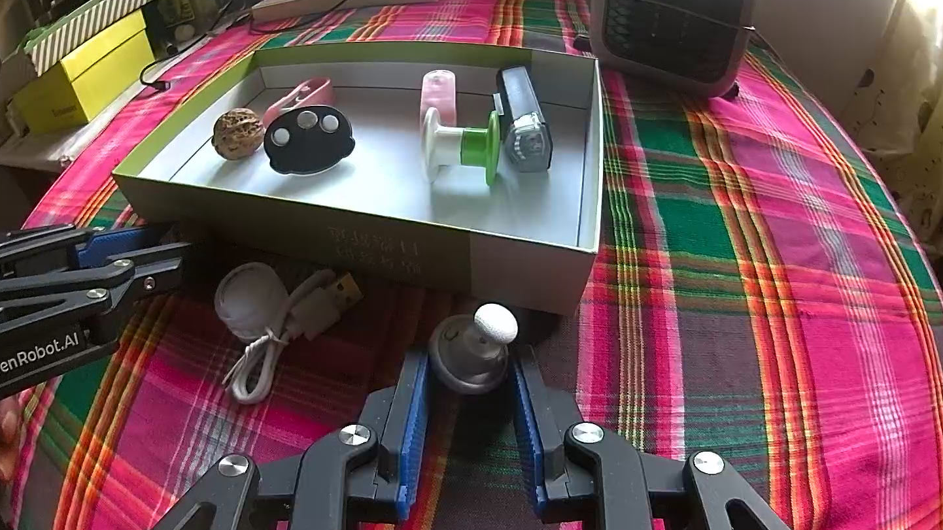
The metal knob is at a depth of 11.2 cm.
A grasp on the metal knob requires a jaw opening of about 2.4 cm.
